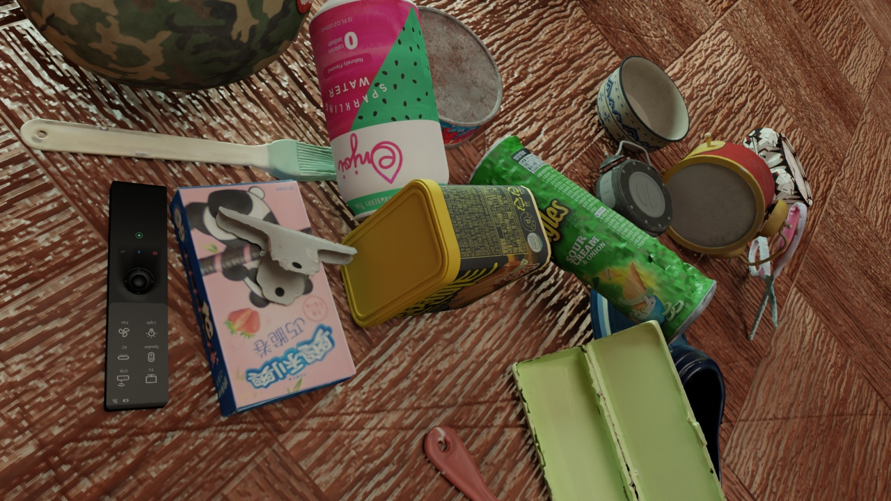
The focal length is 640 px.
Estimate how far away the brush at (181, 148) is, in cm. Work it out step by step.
Opposite edges: (19, 130), (334, 164)
Real size across the line of sight ~ 23.2 cm
Size in pixels = sqrt((334 - 19)**2 + (164 - 130)**2) = 317 px
Distance = focal length * real size / size in pixels = 640 * 23.2 / 317 = 46.8 cm
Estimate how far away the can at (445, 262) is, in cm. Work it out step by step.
Opposite edges: (340, 269), (541, 218)
Real size across the line of sight ~ 15.5 cm
Size in pixels = sqrt((541 - 340)**2 + (269 - 218)**2) = 207 px
Distance = focal length * real size / size in pixels = 640 * 15.5 / 207 = 47.9 cm
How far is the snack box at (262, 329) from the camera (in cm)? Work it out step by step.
Opposite edges: (226, 185), (290, 397)
Real size across the line of sight ~ 15.4 cm
Size in pixels = sqrt((290 - 226)**2 + (397 - 185)**2) = 221 px
Distance = focal length * real size / size in pixels = 640 * 15.4 / 221 = 44.6 cm
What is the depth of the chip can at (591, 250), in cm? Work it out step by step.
Opposite edges: (480, 159), (697, 318)
Real size across the line of sight ~ 23.6 cm
Size in pixels = sqrt((697 - 480)**2 + (318 - 159)**2) = 269 px
Distance = focal length * real size / size in pixels = 640 * 23.6 / 269 = 56.1 cm
